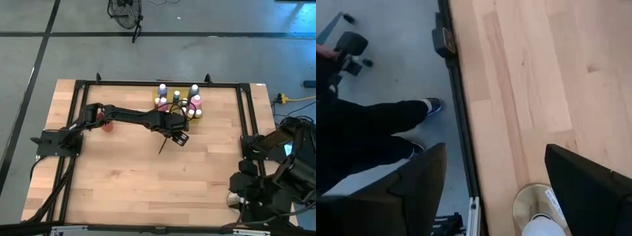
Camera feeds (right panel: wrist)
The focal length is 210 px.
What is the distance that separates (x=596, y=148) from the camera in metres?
0.377

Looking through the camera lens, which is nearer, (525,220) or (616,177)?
(616,177)

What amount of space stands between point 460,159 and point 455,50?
0.963 metres

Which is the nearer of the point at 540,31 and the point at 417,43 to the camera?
the point at 540,31

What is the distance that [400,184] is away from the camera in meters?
0.065

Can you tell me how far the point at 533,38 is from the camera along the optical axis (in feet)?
1.371

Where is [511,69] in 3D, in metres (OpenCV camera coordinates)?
(0.075, -0.097, 0.426)

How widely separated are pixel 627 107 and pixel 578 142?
0.336 ft

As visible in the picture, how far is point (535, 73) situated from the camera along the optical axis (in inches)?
16.26

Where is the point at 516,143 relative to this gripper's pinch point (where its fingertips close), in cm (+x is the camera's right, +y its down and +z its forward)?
(7.0, 3.3, 30.6)

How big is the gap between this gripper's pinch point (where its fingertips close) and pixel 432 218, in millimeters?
44

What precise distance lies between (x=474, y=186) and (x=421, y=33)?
128.5cm

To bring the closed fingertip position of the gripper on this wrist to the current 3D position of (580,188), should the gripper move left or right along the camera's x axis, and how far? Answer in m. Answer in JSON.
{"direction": "right", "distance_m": 0.025}

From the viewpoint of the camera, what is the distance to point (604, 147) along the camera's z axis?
37.3 centimetres

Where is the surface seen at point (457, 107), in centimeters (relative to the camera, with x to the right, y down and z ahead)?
(-3.3, -2.1, 44.6)

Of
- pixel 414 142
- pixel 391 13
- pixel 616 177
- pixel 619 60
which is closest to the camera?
pixel 616 177

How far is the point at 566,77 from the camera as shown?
15.64 inches

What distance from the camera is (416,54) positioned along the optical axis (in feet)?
4.720

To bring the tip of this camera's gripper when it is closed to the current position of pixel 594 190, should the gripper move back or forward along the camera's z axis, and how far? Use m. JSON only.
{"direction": "back", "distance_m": 0.041}

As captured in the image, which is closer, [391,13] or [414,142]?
[414,142]

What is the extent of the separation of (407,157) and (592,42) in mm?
1020

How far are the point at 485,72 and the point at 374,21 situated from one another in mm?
1463

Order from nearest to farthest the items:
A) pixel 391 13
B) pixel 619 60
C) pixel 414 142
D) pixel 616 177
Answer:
pixel 616 177 < pixel 619 60 < pixel 414 142 < pixel 391 13

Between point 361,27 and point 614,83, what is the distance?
172.3 centimetres

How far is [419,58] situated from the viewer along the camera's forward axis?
1.431 m

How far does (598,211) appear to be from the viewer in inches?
2.63

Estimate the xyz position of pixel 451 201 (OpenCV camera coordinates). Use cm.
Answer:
(-13.6, 51.9, 132.6)
